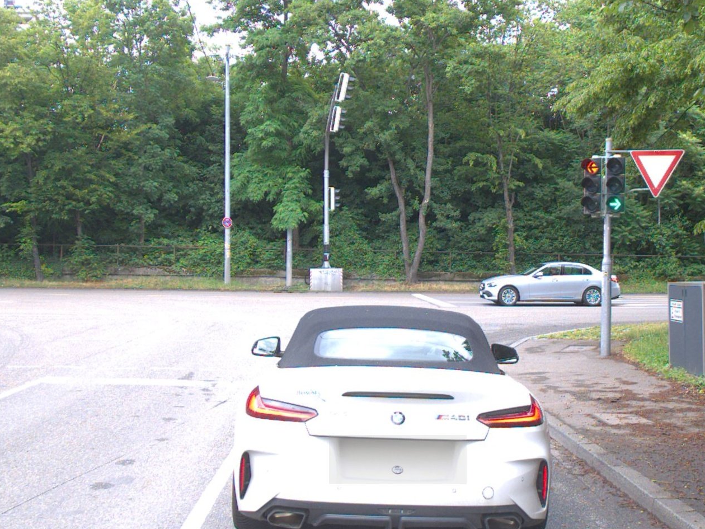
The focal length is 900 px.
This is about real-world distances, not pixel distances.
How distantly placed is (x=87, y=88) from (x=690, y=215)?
95.9 ft

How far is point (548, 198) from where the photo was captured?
41173 mm

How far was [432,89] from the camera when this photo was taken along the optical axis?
38.9 meters

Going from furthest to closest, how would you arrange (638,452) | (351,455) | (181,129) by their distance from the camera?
(181,129)
(638,452)
(351,455)

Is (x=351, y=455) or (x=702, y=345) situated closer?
(x=351, y=455)

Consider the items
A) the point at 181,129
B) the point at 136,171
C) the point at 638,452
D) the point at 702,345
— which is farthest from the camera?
the point at 181,129

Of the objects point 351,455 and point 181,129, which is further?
point 181,129

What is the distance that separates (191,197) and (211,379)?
32.7 m

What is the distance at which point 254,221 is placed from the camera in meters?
42.6

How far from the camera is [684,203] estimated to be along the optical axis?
149 ft

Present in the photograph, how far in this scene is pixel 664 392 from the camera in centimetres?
1108

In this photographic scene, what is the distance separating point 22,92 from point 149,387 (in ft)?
96.4

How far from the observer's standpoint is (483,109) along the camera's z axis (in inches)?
1656

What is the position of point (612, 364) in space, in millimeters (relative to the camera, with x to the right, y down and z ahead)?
(3990, 1464, 13716)

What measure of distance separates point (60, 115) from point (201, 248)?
879 centimetres

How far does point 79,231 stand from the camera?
130 ft

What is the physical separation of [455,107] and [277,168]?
854 cm

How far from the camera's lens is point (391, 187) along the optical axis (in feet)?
133

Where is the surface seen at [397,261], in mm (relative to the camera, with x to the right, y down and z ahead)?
(2065, -126, 41146)

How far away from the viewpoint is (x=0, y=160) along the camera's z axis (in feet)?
129

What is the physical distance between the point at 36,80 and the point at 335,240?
14054 mm

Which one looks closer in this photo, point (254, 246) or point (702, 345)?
point (702, 345)

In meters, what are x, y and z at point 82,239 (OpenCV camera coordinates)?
(-11.75, -1.02, 39.63)
